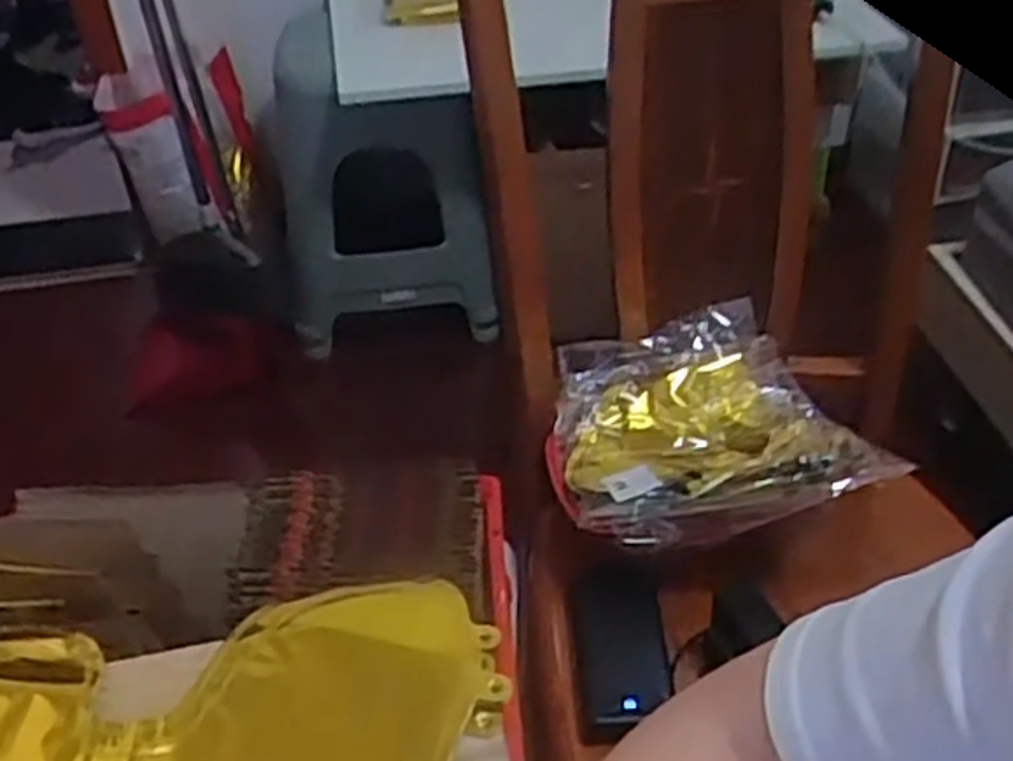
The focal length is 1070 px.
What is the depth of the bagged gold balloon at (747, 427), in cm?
98.2
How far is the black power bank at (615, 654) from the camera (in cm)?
88.8
